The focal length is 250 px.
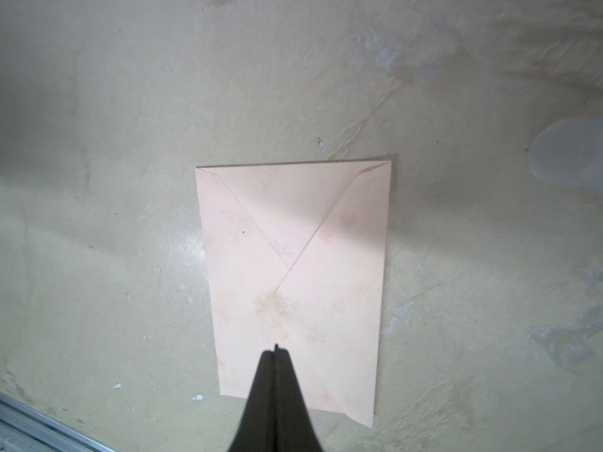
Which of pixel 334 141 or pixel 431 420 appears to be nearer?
pixel 334 141

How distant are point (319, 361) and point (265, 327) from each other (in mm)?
42

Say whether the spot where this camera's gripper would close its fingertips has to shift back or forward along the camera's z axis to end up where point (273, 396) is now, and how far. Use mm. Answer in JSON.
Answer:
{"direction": "back", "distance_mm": 23}

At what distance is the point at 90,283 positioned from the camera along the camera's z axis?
0.185 metres

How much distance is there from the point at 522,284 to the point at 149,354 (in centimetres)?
25.3

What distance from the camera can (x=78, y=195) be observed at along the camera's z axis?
16.6 centimetres

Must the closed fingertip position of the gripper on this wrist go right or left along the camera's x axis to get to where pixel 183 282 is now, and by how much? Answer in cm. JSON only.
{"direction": "left", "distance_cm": 7.3}

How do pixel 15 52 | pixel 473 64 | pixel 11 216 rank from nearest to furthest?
1. pixel 473 64
2. pixel 15 52
3. pixel 11 216

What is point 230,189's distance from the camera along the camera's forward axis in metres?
0.151

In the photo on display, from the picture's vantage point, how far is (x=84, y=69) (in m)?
0.142

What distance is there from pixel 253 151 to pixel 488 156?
0.119 m

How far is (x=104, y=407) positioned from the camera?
22.2 cm

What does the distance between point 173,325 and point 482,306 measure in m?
0.201

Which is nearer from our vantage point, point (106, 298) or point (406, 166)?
point (406, 166)

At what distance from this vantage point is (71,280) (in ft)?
0.615

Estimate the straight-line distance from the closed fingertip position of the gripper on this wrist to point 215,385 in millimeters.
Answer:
134

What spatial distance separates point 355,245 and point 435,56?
0.306 ft

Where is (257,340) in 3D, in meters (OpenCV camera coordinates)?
(-0.032, 0.075, 0.178)

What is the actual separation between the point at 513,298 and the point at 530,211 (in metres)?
0.045

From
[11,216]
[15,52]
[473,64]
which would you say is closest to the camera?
[473,64]

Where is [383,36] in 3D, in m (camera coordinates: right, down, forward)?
(0.038, -0.084, 0.124)

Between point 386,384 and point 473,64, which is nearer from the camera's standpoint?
point 473,64

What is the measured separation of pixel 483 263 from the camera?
0.482 ft

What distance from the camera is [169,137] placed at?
14.8 cm

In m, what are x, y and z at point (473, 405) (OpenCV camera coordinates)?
(0.105, 0.104, 0.171)

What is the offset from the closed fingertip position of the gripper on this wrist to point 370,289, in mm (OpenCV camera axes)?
(52, -14, 64)

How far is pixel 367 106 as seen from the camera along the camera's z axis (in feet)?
0.434
